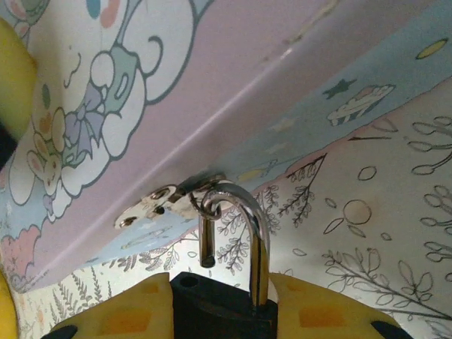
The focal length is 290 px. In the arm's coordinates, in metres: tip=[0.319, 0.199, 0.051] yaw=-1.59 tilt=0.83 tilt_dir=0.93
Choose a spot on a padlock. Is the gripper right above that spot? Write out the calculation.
Padlock: pixel (225, 322)
Spot straight below the gripper: (282, 265)
Gap right in the image ≈ 0.015 m (measured parallel to the ground, though from here the point appears left of the landing spot)
Gap up in the image ≈ 0.001 m
Image right, in the arm's axes = (cos(yaw), sin(yaw)) = (cos(-1.59), sin(-1.59)) = (-0.019, -1.000)
Image up, in the arm's axes = (-sin(yaw), cos(yaw)) = (1.000, -0.019)
Move = gap right · image right + gap up · image up = 0.015 · (-0.019, -1.000) + 0.001 · (1.000, -0.019) = (0.001, -0.015) m
New position = tip + move = (0.319, 0.199) + (0.001, -0.015) = (0.320, 0.184) m
Length of the move = √(0.001² + (-0.015)²) = 0.015 m
Lined up (within 0.02 m)? 0.015 < 0.02, so yes
